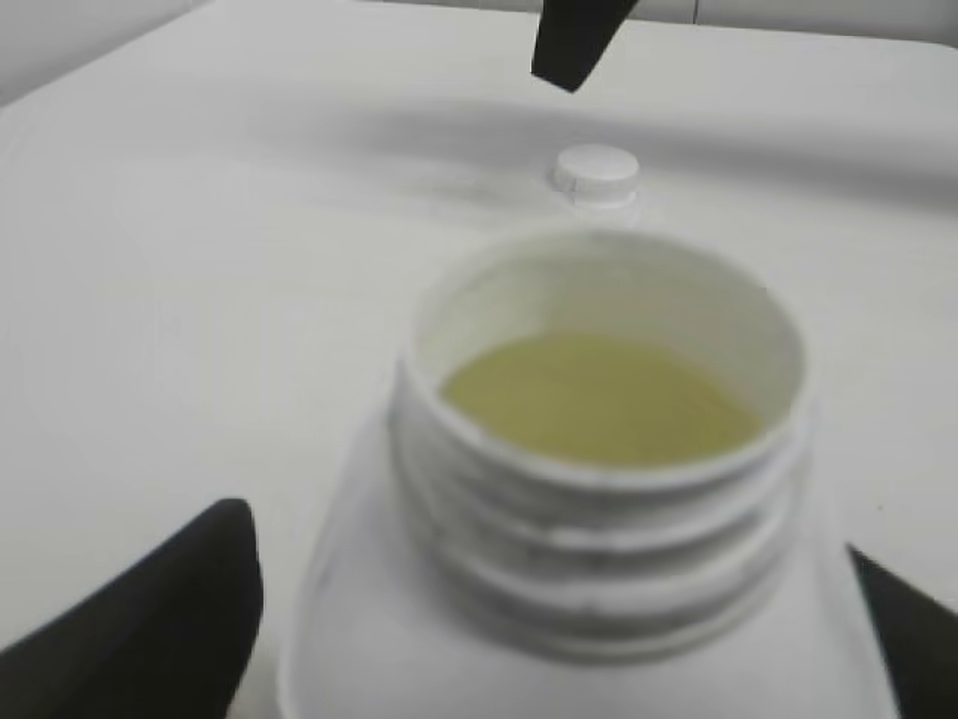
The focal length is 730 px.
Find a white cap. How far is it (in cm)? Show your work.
Position in the image: (596, 176)
Edge pixels: (553, 170), (636, 181)
Size in the image = sqrt((636 - 553)**2 + (181 - 170)**2) = 84 px
Real size ~ 3.8 cm
Distance from the camera = focal length * real size / size in the image = 730 * 3.8 / 84 = 33.0 cm
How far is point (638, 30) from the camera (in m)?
0.503
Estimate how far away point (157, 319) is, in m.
0.247
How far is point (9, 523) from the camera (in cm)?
18.6
